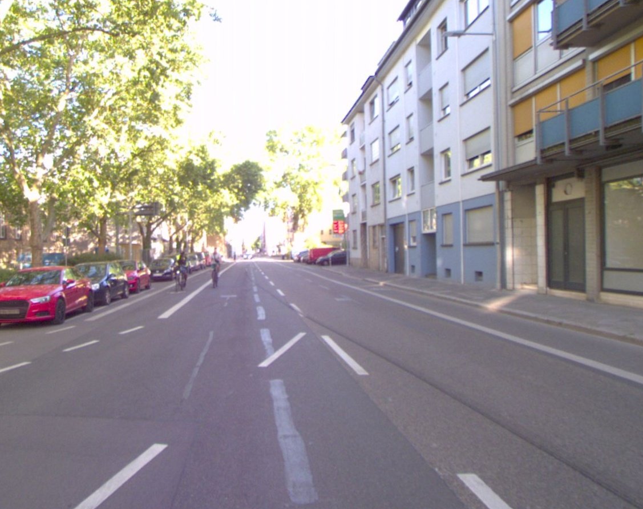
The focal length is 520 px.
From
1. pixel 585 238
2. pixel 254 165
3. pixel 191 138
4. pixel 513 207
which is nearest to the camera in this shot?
pixel 585 238

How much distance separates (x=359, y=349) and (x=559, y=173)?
9.62 metres

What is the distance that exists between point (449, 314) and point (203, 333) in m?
6.70

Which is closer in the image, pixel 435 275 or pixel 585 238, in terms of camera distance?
pixel 585 238

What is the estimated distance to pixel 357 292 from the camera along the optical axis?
69.5ft

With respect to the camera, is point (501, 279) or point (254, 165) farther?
point (254, 165)

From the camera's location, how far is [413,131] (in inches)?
1115

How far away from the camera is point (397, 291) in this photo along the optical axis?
21879 mm

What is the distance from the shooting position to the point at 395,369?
758cm

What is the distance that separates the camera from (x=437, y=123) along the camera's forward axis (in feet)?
80.7

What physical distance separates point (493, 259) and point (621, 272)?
221 inches

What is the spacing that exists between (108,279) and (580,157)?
1384 cm

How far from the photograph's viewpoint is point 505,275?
61.2 ft

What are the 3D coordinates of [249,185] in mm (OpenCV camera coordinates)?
(-7209, -6576, 49266)

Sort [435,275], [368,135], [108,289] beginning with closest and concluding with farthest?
[108,289]
[435,275]
[368,135]

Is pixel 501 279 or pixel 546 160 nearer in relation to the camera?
pixel 546 160

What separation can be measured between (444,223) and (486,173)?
15.4 feet

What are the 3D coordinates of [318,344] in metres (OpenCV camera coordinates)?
(-0.13, 1.63, 9.45)

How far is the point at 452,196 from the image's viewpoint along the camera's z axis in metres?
23.1

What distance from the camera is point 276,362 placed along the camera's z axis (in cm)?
790

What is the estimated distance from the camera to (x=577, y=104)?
14.9 metres

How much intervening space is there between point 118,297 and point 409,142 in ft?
59.0

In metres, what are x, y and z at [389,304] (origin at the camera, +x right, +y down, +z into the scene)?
(1.94, 1.54, 16.57)
